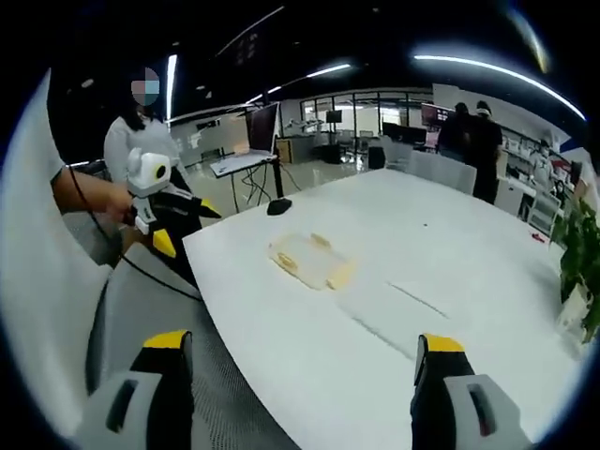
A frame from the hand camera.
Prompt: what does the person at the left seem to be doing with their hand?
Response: holding a hand-held gripper device

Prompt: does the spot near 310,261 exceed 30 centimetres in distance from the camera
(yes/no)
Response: yes

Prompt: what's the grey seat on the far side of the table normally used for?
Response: it's a chair, so it's used for sitting on.

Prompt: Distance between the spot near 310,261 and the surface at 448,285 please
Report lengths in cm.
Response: 30.3 centimetres

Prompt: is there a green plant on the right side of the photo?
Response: yes, there's a leafy green plant at the right edge.

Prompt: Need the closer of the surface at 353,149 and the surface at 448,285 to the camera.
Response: the surface at 448,285

